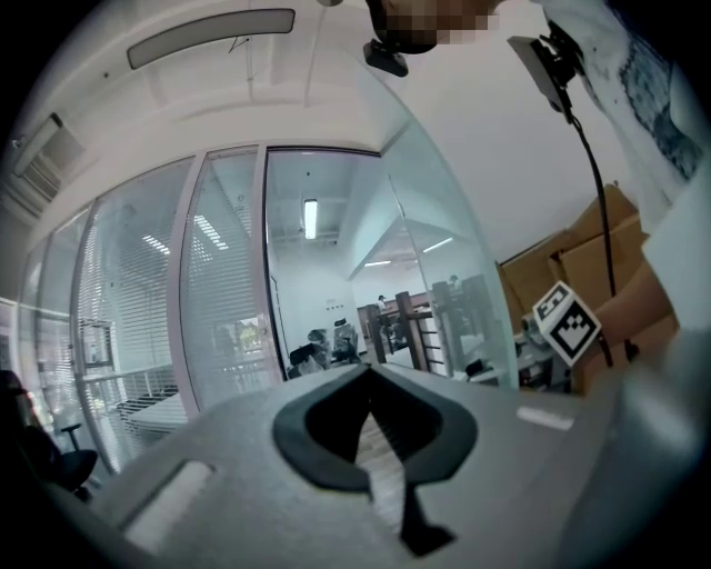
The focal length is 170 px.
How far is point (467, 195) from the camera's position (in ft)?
2.70

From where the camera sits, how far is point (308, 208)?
7.625 feet

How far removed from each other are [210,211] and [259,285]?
486 mm

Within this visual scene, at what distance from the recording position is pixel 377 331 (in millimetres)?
3529

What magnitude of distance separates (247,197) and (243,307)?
0.56 meters

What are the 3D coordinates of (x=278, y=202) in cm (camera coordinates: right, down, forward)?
(-151.5, -149.7, 273.9)

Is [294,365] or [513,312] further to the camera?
[294,365]

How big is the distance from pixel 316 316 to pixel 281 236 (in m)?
2.04

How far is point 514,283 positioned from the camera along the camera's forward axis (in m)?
0.51

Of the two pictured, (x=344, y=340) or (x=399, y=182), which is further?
(x=344, y=340)

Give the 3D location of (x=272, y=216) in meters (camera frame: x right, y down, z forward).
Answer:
(-1.758, -1.360, 3.008)

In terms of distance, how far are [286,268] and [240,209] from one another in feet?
10.48

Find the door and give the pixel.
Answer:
[446, 268]

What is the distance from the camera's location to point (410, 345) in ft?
6.33

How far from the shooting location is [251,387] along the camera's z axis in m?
0.55

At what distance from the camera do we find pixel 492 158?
2.056ft

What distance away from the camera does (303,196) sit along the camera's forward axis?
277.9 cm

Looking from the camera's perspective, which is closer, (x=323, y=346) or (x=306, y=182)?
(x=323, y=346)
